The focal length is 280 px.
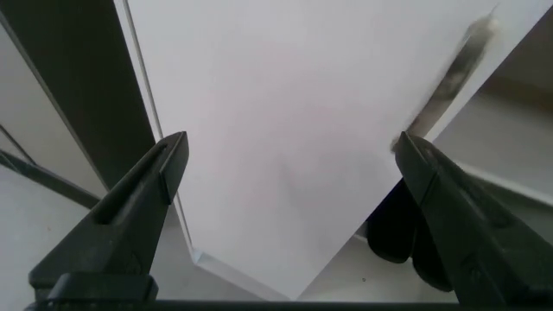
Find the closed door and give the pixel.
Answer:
[286,104]

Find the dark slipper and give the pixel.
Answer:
(393, 229)

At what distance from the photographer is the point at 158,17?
0.269m

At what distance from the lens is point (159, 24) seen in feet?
0.898
